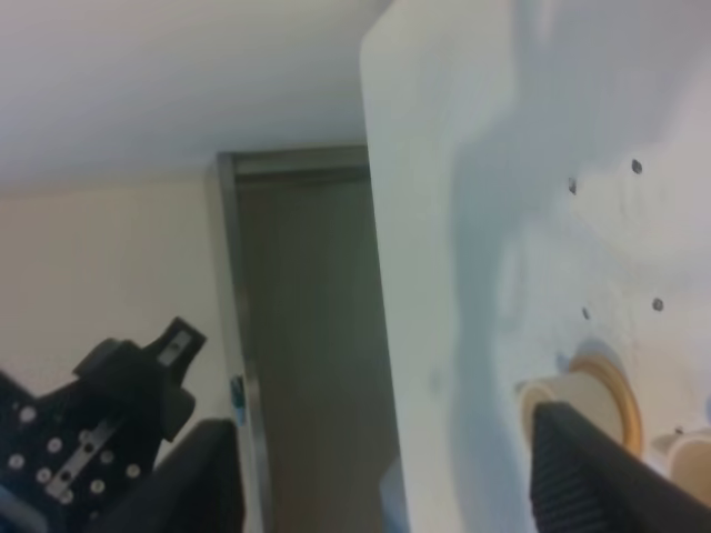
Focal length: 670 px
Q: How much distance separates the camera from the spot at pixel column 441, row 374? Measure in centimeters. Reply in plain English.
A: The camera is 64.5 centimeters from the spot at pixel column 441, row 374.
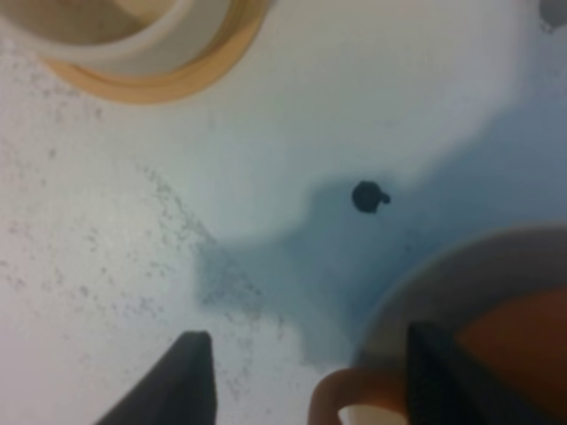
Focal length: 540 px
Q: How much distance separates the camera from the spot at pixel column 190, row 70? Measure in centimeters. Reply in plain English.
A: The camera is 15.1 centimeters from the spot at pixel column 190, row 70.
